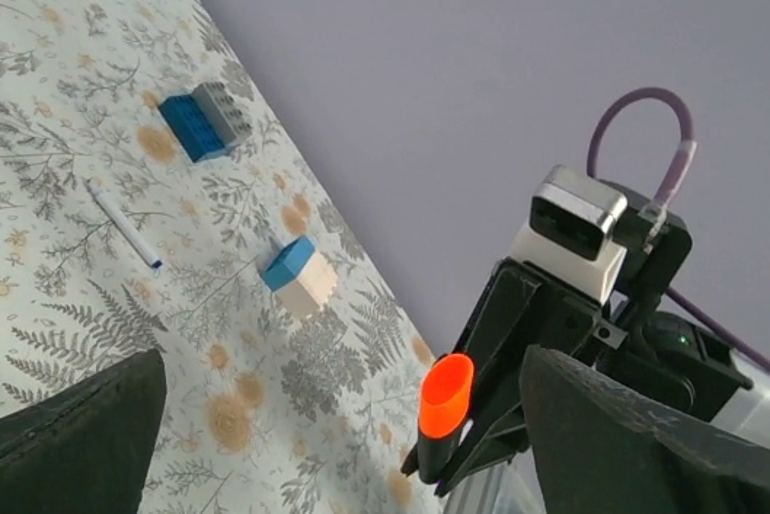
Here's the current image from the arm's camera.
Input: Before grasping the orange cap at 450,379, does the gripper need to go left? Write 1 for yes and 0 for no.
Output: 0
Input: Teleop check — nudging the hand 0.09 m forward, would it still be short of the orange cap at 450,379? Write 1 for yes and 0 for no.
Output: 0
